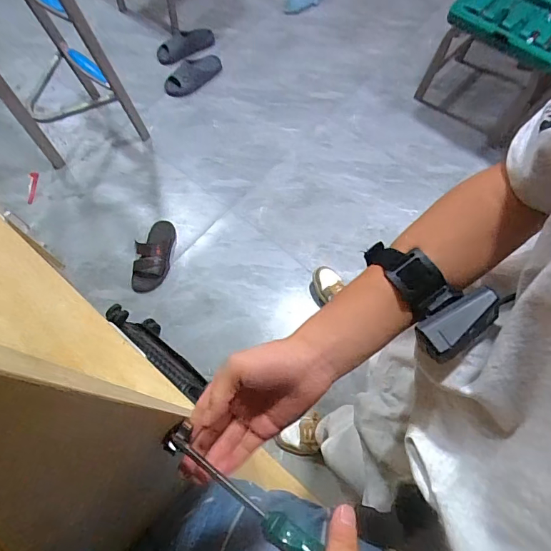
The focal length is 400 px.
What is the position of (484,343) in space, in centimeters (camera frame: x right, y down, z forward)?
(18.1, 5.9, 34.9)

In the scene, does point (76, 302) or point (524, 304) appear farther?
point (76, 302)

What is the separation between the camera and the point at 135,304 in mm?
1328

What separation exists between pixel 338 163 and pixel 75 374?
1.21 metres

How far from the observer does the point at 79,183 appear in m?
1.50

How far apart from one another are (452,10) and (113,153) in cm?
122.8

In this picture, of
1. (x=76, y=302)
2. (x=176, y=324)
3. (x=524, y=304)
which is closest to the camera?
(x=524, y=304)

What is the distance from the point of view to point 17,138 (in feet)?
5.04

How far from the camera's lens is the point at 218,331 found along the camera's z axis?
4.306 feet

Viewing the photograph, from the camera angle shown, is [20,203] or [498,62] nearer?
[20,203]

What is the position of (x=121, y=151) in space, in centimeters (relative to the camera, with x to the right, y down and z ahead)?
(-59.4, -47.8, 155.5)

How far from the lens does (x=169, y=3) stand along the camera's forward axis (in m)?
1.77

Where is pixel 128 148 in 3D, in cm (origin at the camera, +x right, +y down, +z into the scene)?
(-57.5, -49.7, 158.0)

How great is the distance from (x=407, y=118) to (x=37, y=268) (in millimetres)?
1418

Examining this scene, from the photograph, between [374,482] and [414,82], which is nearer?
[374,482]

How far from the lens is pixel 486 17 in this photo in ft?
3.88

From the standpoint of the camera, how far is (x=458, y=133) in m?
1.52

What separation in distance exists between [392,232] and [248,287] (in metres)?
0.54

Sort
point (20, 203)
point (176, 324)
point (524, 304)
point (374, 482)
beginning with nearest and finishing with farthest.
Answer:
point (524, 304) < point (374, 482) < point (176, 324) < point (20, 203)

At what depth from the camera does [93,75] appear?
141.2 cm

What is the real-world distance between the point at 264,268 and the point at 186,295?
276mm

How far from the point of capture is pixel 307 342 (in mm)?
344

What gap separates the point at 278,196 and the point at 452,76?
2.780ft
